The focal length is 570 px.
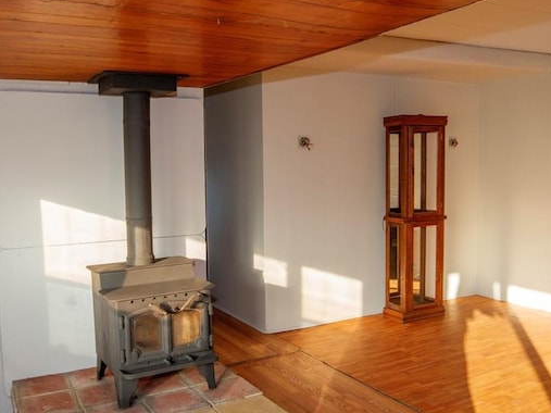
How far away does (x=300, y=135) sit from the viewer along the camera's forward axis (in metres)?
4.95

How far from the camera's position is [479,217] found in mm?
6211

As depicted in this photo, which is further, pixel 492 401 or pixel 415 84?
pixel 415 84

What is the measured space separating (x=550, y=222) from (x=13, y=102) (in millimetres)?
4756

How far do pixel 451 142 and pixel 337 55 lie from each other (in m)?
2.20

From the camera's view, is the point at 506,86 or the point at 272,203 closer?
the point at 272,203

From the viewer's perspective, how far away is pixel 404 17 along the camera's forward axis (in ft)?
6.95

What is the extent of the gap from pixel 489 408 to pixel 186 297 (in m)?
1.89

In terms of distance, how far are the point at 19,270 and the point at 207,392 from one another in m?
1.32

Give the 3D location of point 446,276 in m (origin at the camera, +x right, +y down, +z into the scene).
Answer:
(1.79, 0.73, 6.03)

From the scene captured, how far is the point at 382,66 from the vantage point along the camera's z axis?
4.88 meters

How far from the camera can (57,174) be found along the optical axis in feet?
11.1

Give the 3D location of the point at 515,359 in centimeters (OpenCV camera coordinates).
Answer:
(175, 111, 421)

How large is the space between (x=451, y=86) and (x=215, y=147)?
2.50 m

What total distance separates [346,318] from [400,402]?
1884 mm

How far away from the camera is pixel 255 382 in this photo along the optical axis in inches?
149

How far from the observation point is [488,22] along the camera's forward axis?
4015mm

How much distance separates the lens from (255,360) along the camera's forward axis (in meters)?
4.19

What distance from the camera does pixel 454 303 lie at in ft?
19.4

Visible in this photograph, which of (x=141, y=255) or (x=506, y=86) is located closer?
(x=141, y=255)

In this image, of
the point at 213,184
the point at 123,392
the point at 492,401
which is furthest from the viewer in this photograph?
the point at 213,184

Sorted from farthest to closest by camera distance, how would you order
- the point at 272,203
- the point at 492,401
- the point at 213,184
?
the point at 213,184
the point at 272,203
the point at 492,401

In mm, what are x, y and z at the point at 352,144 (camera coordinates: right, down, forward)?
(703, -570, 5236)
